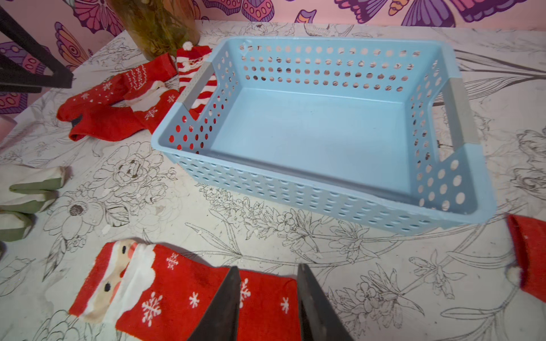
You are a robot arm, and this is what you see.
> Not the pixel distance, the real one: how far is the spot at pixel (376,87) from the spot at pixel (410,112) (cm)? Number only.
5.8
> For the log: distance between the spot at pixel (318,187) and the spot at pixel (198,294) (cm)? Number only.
15.5
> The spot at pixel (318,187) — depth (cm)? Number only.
15.5
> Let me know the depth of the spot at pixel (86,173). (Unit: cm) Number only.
30.4
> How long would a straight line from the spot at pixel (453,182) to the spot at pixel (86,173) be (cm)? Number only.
46.6
